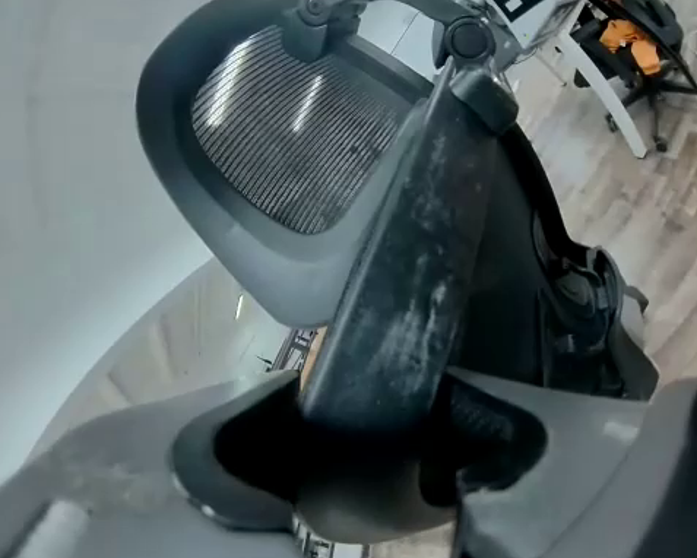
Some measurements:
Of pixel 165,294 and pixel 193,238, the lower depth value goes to pixel 165,294.
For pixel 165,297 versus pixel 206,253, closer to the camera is pixel 165,297.
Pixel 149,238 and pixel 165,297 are 0.9 metres apart.
